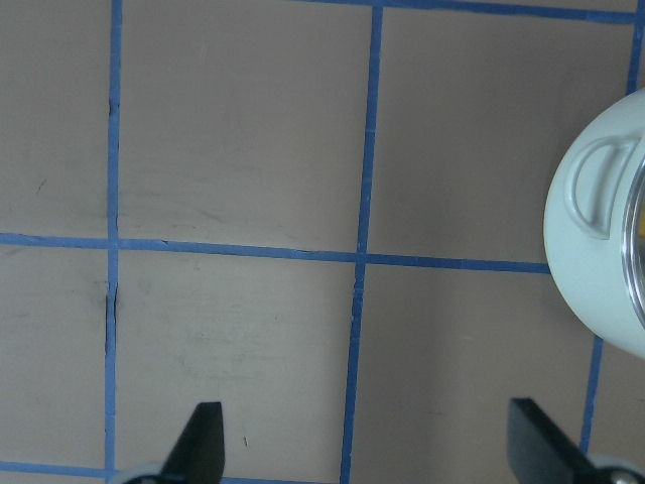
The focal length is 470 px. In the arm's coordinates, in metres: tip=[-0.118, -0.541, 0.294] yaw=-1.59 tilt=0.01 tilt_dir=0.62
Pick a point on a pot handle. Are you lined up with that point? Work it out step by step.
Pot handle: at (623, 145)
Spot straight below the gripper: (340, 274)
Error right in the image ≈ 0.202 m
Error up in the image ≈ 0.110 m
Image right, in the arm's axes = (cos(yaw), sin(yaw)) = (cos(-1.59), sin(-1.59)) = (-0.019, -1.000)
Image up, in the arm's axes = (-sin(yaw), cos(yaw)) = (1.000, -0.019)
Move = error right × image right + error up × image up = 0.202 × (-0.019, -1.000) + 0.110 × (1.000, -0.019) = (0.106, -0.204) m
Target = tip + move = (-0.118, -0.541) + (0.106, -0.204) = (-0.012, -0.745) m
Length of the move = √(0.106² + (-0.204)²) = 0.230 m
Lined up (within 0.02 m)? 0.230 ≥ 0.02, so no
